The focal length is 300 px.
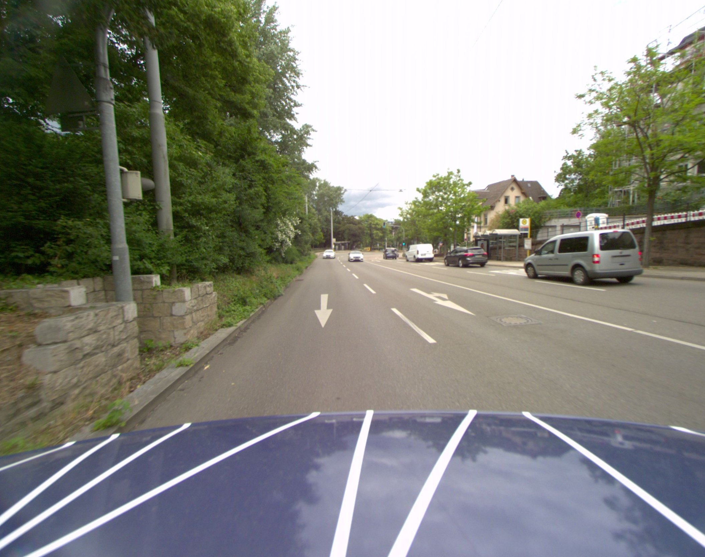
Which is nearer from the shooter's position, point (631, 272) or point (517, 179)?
point (631, 272)

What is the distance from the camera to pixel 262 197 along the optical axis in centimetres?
1264

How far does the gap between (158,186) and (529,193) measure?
6113 centimetres

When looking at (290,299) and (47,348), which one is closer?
(47,348)

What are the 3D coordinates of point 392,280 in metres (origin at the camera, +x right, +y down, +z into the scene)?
(2.23, 0.07, 16.38)

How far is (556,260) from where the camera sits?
1078 cm

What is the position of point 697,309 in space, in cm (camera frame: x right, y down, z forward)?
(767, 69, 634)

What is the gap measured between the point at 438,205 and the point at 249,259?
90.5ft

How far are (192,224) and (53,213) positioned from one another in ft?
8.70

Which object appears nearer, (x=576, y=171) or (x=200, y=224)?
(x=200, y=224)

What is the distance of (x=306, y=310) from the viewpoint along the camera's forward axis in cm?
915

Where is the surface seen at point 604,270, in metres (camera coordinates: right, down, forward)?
(7.63, -0.26, 8.75)

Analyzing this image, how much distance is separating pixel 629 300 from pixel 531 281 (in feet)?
15.5

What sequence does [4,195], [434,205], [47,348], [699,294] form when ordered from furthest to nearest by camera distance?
[434,205] > [699,294] > [4,195] > [47,348]

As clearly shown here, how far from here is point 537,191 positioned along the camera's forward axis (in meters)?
53.4

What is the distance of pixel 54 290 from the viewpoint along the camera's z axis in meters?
4.61

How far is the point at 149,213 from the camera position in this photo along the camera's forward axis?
646 centimetres

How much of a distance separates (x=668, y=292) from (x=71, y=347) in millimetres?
12961

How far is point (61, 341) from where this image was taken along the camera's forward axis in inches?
122

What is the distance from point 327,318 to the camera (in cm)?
794

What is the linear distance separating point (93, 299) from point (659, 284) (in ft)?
50.0

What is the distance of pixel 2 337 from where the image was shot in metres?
3.47

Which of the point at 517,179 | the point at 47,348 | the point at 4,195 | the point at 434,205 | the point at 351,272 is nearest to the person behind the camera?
the point at 47,348
